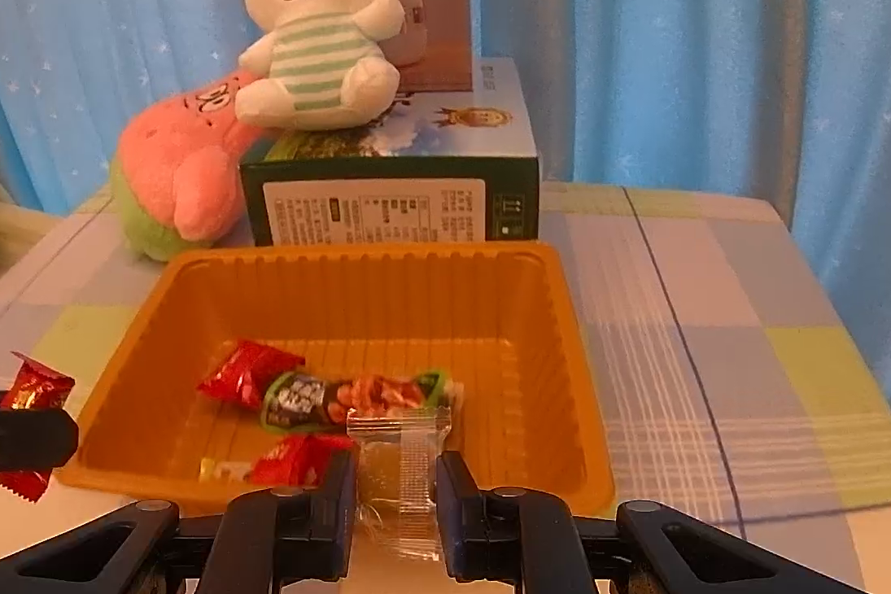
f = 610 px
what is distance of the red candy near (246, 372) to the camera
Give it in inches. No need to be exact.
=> 15 in.
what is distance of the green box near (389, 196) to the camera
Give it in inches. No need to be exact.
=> 16 in.
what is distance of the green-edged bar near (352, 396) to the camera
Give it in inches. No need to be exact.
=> 13 in.
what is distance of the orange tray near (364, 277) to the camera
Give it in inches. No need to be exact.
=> 16 in.
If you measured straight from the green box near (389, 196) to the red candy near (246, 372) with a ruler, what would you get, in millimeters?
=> 146 mm.
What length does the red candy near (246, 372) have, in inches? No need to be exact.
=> 2 in.
